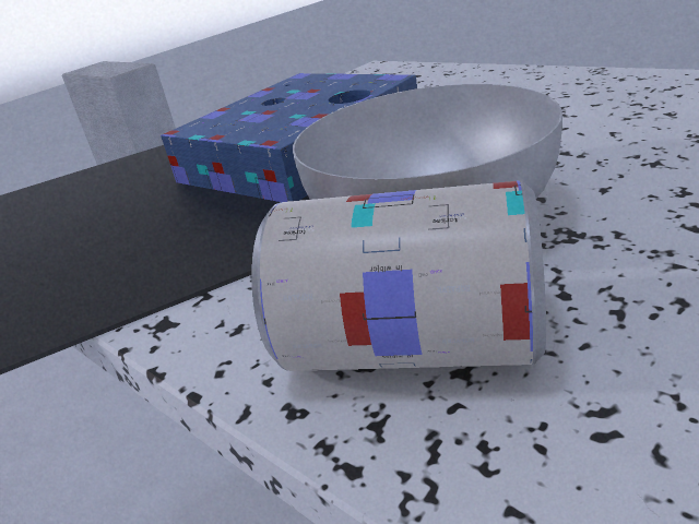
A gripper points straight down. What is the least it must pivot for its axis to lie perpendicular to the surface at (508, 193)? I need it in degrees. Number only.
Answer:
3
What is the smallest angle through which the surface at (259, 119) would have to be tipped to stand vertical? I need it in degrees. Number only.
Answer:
90
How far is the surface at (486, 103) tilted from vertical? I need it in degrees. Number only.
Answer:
5
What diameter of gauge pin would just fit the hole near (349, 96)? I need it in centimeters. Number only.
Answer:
3.5
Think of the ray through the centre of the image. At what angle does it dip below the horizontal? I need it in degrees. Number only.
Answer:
29
